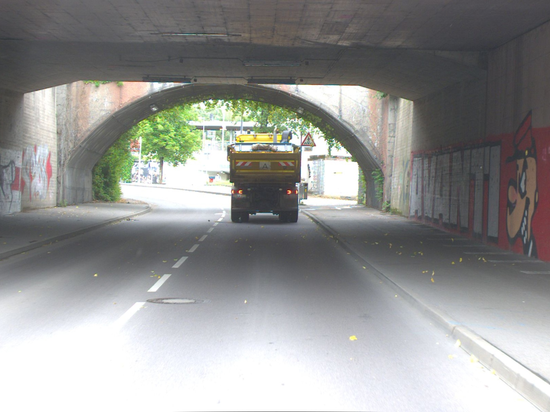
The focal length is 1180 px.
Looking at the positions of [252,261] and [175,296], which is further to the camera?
[252,261]

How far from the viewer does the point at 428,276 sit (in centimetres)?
1884

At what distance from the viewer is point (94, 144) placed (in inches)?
2053

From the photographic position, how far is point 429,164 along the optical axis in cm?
4085

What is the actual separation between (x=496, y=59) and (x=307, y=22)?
7144 millimetres

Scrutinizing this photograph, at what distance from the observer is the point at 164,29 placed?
82.1ft

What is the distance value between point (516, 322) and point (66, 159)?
129ft

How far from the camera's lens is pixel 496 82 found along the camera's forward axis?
29062 mm

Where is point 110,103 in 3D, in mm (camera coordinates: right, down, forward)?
(-7180, -4455, 51323)

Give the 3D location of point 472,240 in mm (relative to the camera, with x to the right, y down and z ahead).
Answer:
(5141, 888, 30629)

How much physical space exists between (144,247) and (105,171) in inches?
1298

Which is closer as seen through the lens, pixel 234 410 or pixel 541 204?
pixel 234 410

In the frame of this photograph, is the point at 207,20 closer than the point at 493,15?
No

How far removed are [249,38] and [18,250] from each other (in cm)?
711

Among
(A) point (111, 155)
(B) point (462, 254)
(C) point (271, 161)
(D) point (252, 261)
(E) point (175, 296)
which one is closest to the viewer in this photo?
(E) point (175, 296)

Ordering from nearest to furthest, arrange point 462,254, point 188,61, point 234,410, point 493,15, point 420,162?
point 234,410 < point 493,15 < point 462,254 < point 188,61 < point 420,162

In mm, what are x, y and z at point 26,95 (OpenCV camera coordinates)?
(-8549, -3779, 40525)

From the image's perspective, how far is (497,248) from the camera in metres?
27.6

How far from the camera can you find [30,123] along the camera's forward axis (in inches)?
1627

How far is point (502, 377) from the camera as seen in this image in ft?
31.7

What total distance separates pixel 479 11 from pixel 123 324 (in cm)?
1091

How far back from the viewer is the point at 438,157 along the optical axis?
3861 cm

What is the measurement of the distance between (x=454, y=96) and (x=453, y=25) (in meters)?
12.5
